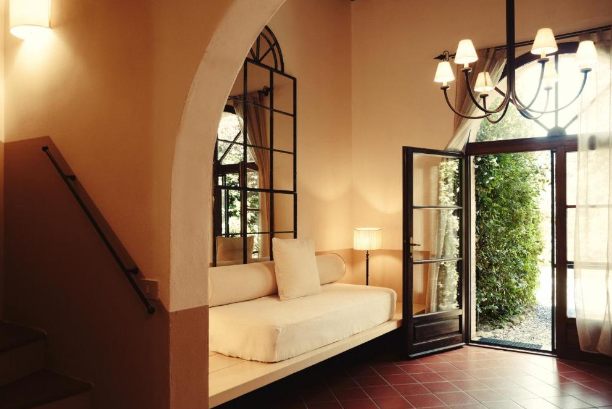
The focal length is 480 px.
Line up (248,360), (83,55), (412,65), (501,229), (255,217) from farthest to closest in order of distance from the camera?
(501,229)
(412,65)
(255,217)
(248,360)
(83,55)

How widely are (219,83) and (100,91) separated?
73 cm

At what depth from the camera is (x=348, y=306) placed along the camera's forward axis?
13.2 feet

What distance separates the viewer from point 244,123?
15.1 feet

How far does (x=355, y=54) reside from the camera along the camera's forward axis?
20.1 feet

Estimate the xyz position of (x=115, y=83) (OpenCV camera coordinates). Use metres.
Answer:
(-1.01, -0.64, 2.55)

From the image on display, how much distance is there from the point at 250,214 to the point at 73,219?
2.00 metres

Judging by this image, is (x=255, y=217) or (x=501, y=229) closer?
(x=255, y=217)

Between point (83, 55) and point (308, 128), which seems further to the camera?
point (308, 128)

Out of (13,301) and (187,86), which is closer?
(187,86)

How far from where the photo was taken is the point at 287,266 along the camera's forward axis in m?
4.24

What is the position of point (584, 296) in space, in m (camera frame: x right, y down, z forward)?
(2.57, 0.85, 4.47)

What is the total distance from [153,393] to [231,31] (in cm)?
177

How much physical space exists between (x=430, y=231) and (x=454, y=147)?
962 mm

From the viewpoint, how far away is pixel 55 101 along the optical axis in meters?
2.84

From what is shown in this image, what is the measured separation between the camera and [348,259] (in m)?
6.06

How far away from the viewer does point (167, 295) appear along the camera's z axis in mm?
2304

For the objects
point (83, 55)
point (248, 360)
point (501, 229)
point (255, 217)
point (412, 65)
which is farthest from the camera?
point (501, 229)

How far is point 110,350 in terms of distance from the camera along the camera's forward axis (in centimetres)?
256

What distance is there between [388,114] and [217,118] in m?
3.72

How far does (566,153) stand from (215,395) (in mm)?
4025

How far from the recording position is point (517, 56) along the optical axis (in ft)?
16.5

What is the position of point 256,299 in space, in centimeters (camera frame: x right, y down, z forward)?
(-41, 80, 405)
